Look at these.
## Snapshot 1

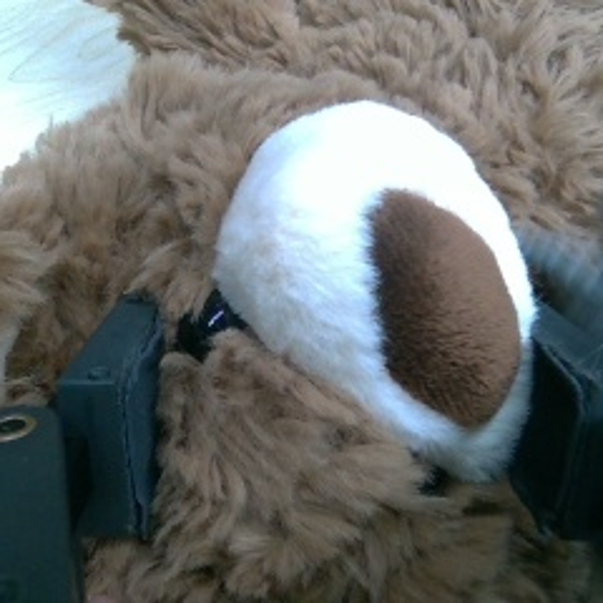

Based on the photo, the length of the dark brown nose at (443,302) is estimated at 3.4 cm.
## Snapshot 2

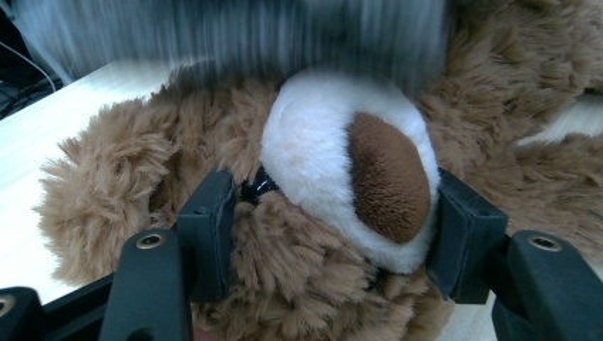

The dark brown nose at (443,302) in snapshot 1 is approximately 2.1 cm in width.
